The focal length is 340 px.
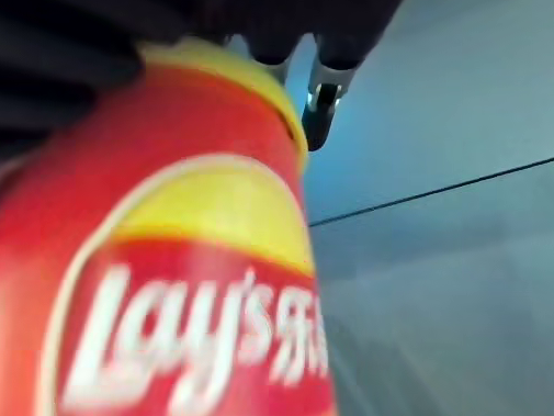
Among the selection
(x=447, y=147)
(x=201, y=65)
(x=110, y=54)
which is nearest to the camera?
(x=110, y=54)

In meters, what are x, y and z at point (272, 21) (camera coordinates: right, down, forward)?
(-0.001, -0.041, 0.076)

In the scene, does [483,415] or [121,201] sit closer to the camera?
[121,201]

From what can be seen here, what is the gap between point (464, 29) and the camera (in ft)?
0.80

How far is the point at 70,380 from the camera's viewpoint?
48 mm

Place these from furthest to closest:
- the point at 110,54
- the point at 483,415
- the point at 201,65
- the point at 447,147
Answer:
the point at 447,147, the point at 483,415, the point at 201,65, the point at 110,54

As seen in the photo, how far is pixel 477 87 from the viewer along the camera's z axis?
0.779 ft

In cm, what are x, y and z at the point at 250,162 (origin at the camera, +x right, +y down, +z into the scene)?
(-0.6, -0.9, 7.3)

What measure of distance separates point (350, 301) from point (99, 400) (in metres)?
0.21

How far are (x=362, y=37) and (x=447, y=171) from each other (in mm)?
170

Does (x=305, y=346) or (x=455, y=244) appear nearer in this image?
(x=305, y=346)

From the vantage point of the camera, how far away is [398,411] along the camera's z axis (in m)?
0.22

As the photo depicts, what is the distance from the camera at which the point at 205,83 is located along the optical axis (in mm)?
74

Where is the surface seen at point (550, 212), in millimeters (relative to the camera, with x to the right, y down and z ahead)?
(152, 2, 215)

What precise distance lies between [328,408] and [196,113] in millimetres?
66

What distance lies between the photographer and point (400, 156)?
24.4cm

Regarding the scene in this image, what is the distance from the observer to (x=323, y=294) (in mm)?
243

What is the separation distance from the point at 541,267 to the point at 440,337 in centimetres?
6.7

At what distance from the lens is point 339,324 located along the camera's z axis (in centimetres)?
23.6

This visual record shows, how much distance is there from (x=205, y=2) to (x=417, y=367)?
22.7cm

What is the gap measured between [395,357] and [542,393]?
72mm

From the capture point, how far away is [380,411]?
21.9cm

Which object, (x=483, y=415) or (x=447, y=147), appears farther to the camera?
(x=447, y=147)
